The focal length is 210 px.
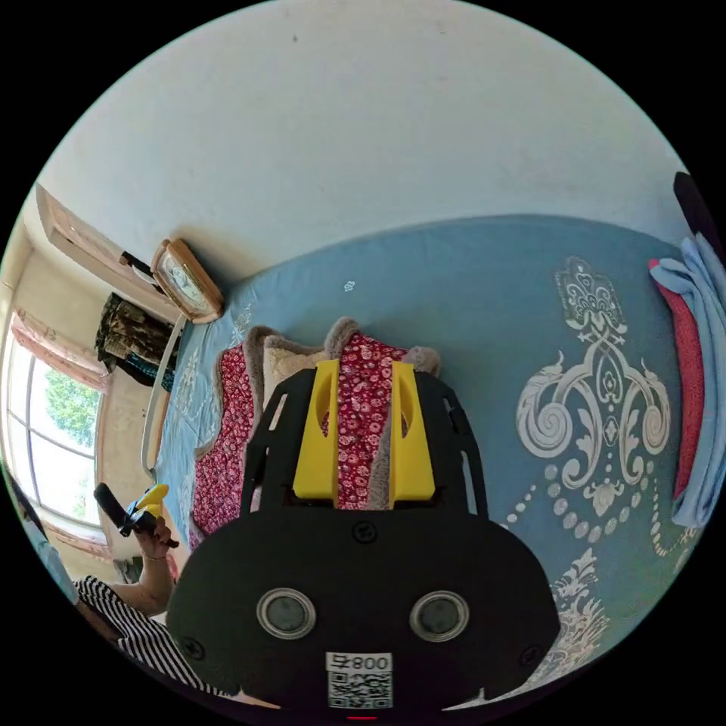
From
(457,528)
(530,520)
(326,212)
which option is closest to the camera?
(457,528)

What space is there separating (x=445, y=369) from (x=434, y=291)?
10.6 centimetres

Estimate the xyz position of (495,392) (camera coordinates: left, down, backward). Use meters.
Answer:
(-0.131, 0.024, -0.191)

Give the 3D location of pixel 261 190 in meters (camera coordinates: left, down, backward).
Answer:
(0.190, -0.324, -0.280)

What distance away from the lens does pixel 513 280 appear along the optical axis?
8.26 inches

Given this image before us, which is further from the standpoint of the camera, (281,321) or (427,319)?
(281,321)

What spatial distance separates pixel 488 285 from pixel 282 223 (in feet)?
1.29

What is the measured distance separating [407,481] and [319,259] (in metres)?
0.44

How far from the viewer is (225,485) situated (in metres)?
0.30

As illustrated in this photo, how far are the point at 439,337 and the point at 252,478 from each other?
8.92 inches

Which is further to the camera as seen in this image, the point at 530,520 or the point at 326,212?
the point at 326,212

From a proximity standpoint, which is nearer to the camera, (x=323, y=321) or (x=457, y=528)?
(x=457, y=528)

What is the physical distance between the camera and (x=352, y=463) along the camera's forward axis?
21.0cm

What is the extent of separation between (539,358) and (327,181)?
384 mm

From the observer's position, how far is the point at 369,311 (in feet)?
0.97

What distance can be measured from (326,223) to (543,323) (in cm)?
38.6

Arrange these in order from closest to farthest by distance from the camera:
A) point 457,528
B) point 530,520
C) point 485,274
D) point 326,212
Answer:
point 457,528 < point 530,520 < point 485,274 < point 326,212

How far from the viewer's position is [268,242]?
41.0cm

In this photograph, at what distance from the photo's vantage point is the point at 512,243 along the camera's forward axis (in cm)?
22.1

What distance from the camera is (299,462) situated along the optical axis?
6.6 cm

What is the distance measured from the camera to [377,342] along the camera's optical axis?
0.771 feet

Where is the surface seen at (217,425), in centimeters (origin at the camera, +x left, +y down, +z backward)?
(34.6, 13.2, -41.9)

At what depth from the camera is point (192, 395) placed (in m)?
0.54
